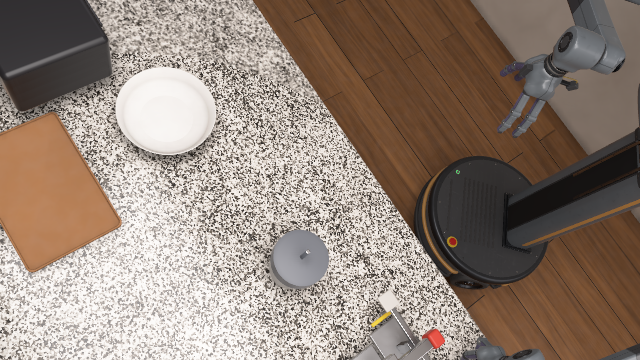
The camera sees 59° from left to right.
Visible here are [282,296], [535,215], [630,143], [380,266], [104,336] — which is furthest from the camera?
[535,215]

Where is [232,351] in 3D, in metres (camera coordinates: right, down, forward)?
(-0.218, 0.427, 1.397)

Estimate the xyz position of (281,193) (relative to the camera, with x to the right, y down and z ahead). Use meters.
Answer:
(-0.108, 0.038, 1.574)

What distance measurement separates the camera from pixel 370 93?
112.39 inches

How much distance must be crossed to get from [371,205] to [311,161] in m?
0.217

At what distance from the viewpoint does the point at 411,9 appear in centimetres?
311.7

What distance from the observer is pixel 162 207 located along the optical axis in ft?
4.825

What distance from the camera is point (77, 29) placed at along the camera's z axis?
1359mm

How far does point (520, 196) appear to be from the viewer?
2.436m

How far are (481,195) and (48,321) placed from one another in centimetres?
183.4

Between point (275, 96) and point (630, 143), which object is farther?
point (630, 143)

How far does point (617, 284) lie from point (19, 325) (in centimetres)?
272.5

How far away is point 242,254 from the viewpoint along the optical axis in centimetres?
148.6

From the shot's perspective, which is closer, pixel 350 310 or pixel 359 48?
pixel 350 310

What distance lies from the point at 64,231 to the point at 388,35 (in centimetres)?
211.4

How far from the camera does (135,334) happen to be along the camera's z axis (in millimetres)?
1350

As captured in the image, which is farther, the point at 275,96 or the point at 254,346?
the point at 275,96

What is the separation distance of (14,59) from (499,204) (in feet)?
6.527

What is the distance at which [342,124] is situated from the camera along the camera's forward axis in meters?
2.749

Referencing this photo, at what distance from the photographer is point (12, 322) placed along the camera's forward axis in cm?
128.9

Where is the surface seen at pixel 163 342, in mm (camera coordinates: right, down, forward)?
(-380, 394, 1361)

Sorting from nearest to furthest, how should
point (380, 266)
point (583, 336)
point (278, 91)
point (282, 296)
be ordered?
1. point (282, 296)
2. point (380, 266)
3. point (278, 91)
4. point (583, 336)

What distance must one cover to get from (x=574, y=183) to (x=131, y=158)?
1.577 metres
